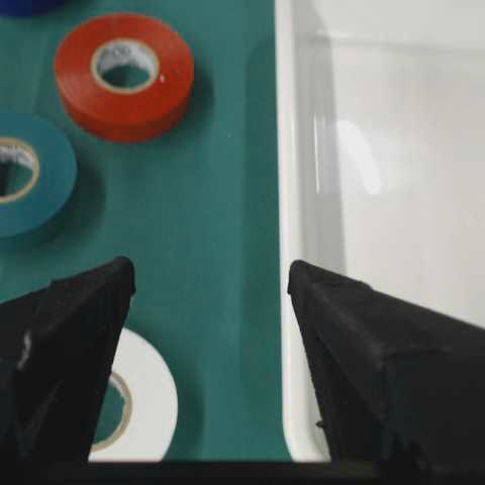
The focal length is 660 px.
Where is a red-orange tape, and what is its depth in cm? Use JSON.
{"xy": [137, 113], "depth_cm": 33.9}
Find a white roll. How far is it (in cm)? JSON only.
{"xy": [141, 378], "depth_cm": 28.2}
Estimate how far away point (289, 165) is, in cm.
30.8
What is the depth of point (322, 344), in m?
0.13
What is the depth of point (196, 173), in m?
0.35
